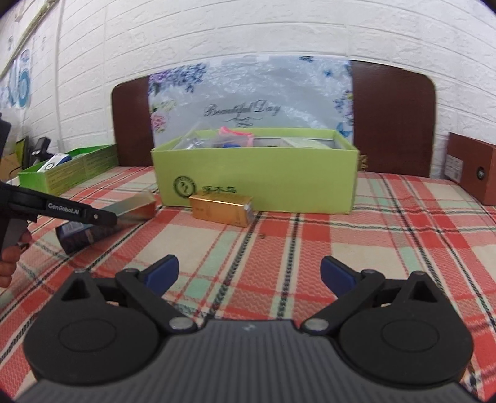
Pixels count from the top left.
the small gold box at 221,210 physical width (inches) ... 1.5
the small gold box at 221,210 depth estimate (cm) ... 27.3
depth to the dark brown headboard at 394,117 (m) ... 0.387
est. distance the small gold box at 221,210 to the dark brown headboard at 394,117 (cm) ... 39.8
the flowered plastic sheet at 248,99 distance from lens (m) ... 0.454
